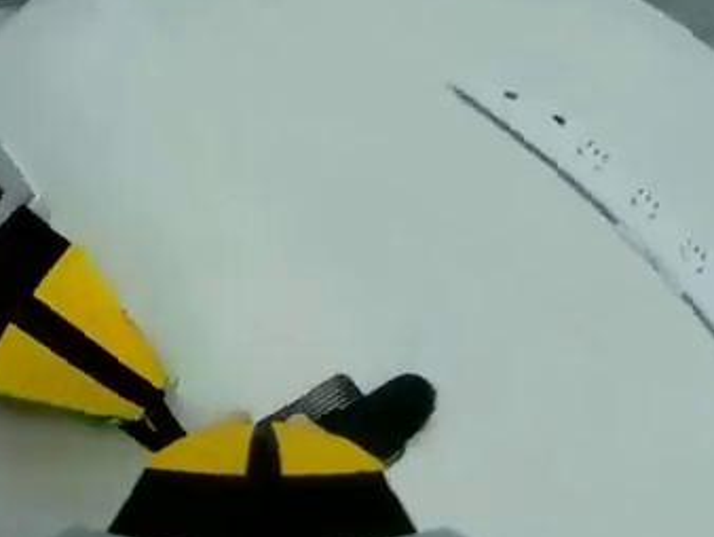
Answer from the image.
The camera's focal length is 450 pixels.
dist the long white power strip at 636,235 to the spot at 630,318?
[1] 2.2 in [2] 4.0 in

1

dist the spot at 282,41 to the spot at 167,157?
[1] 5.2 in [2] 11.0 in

1

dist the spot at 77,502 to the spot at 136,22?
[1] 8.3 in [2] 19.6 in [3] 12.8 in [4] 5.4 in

3

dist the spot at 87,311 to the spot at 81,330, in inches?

0.2 in.

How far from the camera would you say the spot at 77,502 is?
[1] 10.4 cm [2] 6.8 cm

1

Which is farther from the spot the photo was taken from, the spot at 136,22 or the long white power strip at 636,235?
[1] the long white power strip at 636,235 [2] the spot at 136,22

2

